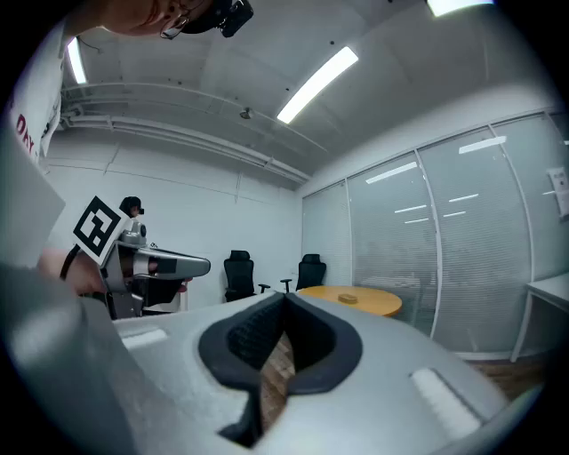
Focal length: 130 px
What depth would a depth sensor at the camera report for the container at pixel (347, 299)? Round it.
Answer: 1.0 m
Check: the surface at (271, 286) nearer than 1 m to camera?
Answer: No
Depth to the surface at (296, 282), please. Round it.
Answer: 2.7 m
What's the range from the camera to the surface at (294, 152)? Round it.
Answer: 3.2 m
